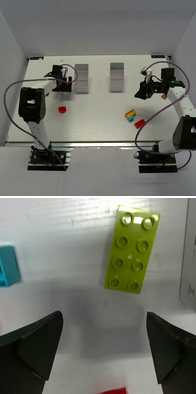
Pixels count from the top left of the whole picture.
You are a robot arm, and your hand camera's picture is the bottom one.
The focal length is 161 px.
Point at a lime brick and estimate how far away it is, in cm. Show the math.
Position in the image: (133, 249)
Endpoints: (124, 291), (139, 209)
Size in the image = √((139 - 124)² + (291 - 209)²) = 83 px
Physical size ≈ 6.3 cm
Distance = focal length · physical size / size in the image = 161 · 6.3 / 83 = 12.2 cm
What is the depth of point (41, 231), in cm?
13.5
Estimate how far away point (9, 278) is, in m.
0.132
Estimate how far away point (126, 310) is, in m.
0.164
